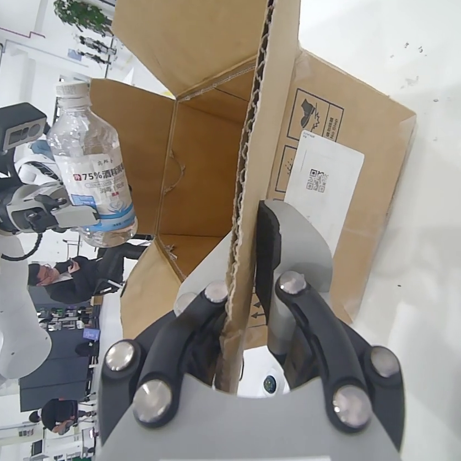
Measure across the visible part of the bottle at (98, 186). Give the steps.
Physical size ≈ 17.7 cm
Edges: (63, 83), (118, 244)
Size in pixels = √((118 - 63)² + (244 - 83)²) = 170 px
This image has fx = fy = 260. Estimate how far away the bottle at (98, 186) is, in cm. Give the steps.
Distance = focal length × physical size / size in pixels = 260 × 17.7 / 170 = 27.1 cm
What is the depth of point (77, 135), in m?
0.255
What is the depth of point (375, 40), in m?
0.313
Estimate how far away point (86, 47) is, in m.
5.039
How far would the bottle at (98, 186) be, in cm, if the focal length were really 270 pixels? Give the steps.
Distance = focal length × physical size / size in pixels = 270 × 17.7 / 170 = 28.1 cm
